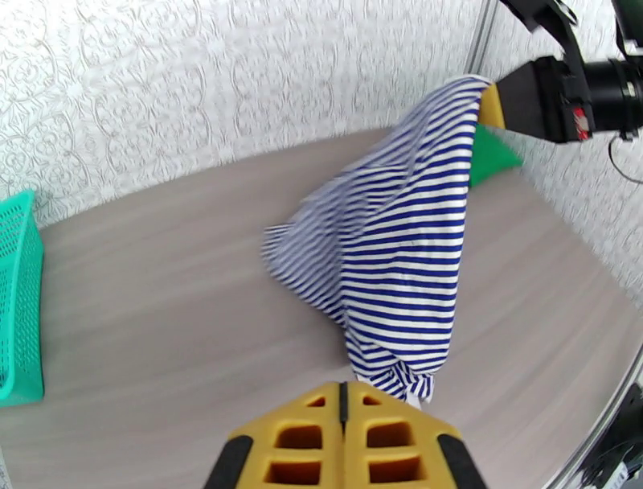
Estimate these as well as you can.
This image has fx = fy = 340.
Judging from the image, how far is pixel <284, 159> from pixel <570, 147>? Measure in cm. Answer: Approx. 60.0 cm.
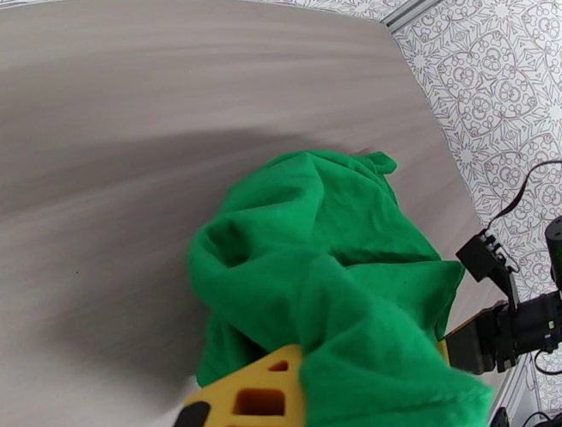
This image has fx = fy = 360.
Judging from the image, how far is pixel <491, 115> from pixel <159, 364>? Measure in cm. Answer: Approx. 65.0 cm.
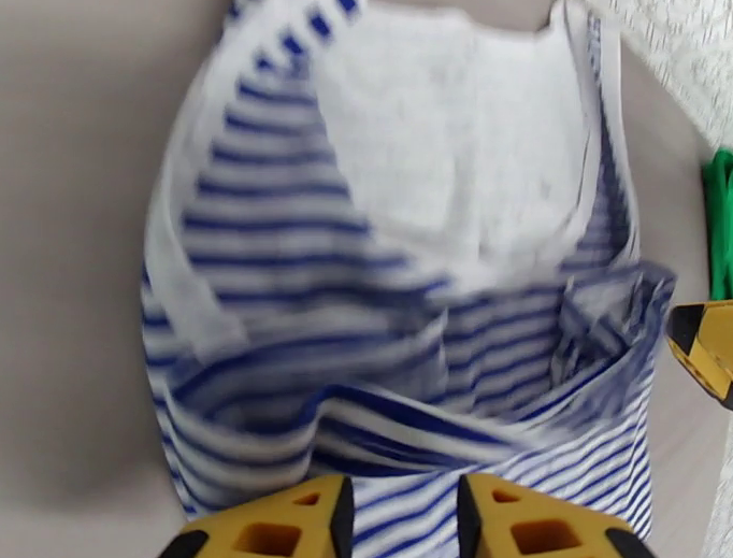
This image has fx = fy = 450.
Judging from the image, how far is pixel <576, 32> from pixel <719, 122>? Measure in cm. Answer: Approx. 35.3 cm.
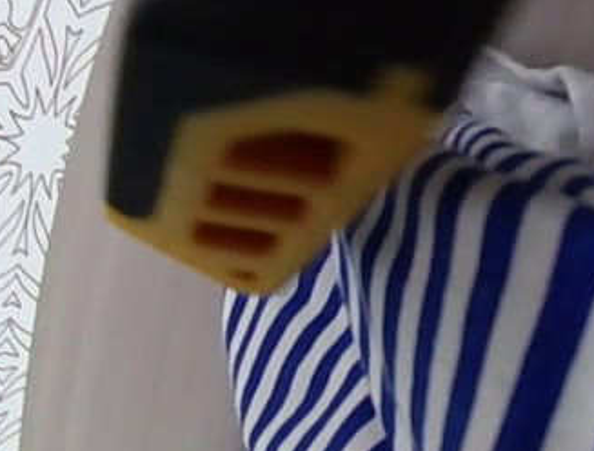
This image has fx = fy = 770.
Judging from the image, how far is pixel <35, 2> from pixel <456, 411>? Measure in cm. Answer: Approx. 32.8 cm.
